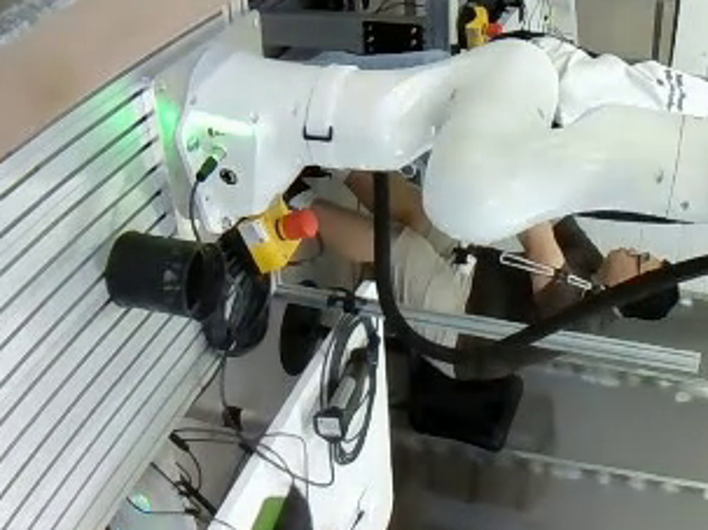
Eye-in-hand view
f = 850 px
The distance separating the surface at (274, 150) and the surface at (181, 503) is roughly forty-seven centimetres.
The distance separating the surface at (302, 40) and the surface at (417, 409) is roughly one hundred sixty-two centimetres.
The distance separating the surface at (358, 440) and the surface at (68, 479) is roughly sixty-three centimetres.
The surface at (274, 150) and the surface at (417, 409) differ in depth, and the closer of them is the surface at (274, 150).
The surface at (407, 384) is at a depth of three hundred twenty-one centimetres.
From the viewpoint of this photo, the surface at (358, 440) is one hundred thirty-nine centimetres away.
